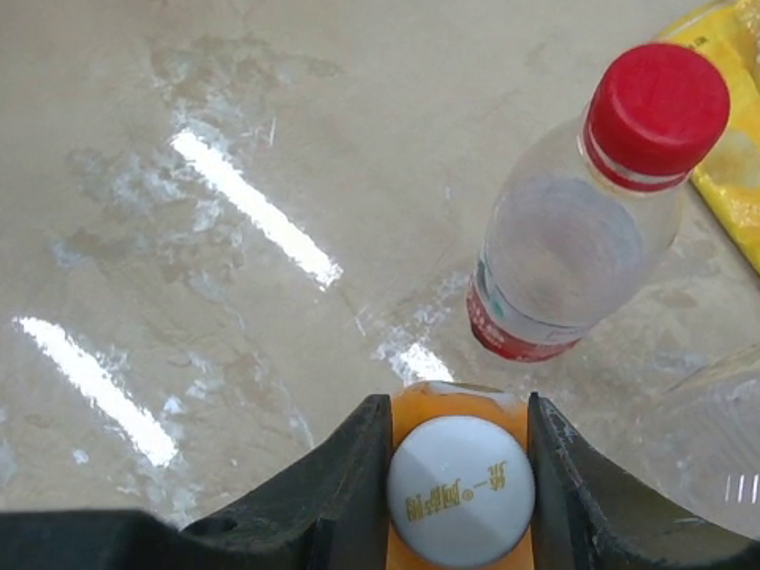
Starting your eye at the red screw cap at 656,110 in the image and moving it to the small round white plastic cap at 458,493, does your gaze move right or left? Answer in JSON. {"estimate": "left"}
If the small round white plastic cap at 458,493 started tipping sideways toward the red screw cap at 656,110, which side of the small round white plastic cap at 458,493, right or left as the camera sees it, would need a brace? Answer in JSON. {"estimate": "right"}
